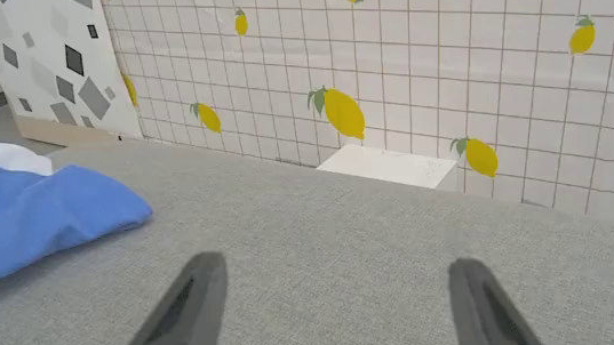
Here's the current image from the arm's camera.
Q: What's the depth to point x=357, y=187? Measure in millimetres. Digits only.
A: 444
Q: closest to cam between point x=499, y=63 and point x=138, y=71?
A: point x=499, y=63
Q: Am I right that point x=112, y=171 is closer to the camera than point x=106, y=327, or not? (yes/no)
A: No.
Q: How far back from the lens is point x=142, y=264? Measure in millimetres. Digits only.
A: 364
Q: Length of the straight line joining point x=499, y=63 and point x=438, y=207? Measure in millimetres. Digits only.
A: 527
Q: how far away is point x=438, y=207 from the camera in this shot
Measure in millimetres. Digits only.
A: 403
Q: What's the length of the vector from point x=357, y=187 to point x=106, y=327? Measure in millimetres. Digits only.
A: 215
